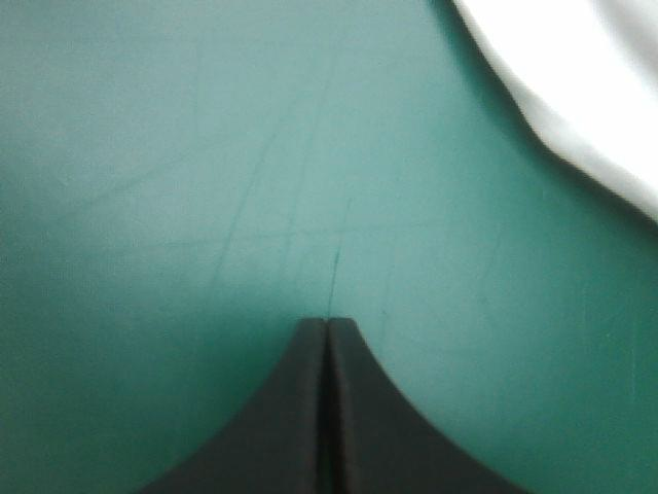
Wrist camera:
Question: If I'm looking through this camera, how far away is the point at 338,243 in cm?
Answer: From the lens, the point at 338,243 is about 13.6cm away.

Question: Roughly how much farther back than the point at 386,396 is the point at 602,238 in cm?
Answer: From the viewpoint, the point at 602,238 is farther than the point at 386,396 by approximately 6.1cm.

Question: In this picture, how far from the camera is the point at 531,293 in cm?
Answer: The point at 531,293 appears at a camera distance of 13.9cm.

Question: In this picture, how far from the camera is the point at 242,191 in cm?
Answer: Judging by eye, the point at 242,191 is 13.6cm from the camera.

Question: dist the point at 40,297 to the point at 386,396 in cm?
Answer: Straight-line distance, the point at 40,297 to the point at 386,396: 9.0cm.

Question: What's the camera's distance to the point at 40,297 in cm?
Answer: The estimated depth of the point at 40,297 from the camera is 12.5cm.

